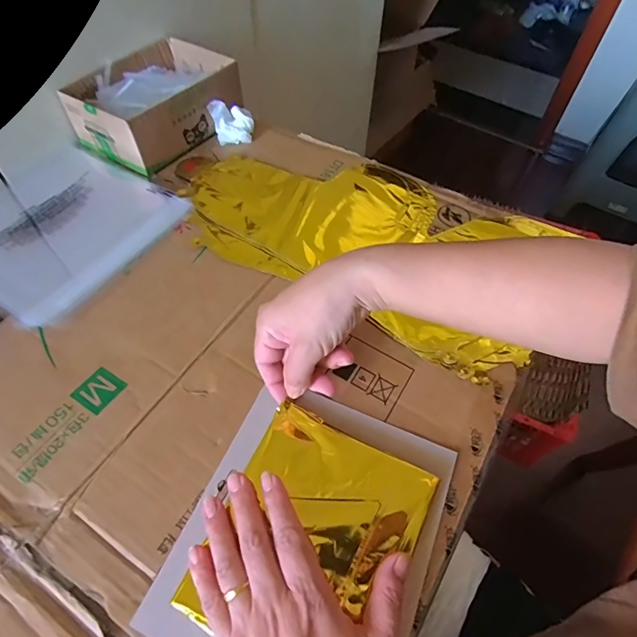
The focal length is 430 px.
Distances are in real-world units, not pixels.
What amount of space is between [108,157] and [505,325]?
51.3 centimetres

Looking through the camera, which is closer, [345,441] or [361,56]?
[345,441]

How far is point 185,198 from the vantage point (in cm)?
49.6

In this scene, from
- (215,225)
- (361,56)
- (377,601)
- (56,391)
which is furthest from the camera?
(361,56)

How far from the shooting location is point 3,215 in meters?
0.48

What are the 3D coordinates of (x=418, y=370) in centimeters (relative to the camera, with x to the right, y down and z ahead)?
(8.9, 4.6, 38.1)

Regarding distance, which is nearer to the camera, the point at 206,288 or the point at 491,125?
the point at 206,288

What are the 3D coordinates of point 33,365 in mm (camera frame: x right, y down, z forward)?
(-248, 41, 374)

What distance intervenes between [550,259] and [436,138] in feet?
5.91

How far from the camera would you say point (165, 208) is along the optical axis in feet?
1.60

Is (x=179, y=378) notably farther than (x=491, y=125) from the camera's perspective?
No

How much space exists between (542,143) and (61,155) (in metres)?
2.29

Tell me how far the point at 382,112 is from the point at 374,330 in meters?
1.40

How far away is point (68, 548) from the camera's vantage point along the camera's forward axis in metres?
0.29

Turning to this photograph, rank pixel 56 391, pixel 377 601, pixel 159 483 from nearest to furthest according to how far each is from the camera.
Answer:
pixel 377 601
pixel 159 483
pixel 56 391

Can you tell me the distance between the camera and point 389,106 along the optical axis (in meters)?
1.57

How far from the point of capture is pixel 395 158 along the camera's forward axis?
5.866 feet

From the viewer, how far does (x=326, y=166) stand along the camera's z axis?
547 millimetres

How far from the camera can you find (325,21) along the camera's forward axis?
4.187 ft

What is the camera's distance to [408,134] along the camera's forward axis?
5.737ft

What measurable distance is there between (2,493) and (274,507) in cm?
20.5

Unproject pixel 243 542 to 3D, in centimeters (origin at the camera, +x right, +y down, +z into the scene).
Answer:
(-4.8, 14.3, 27.4)
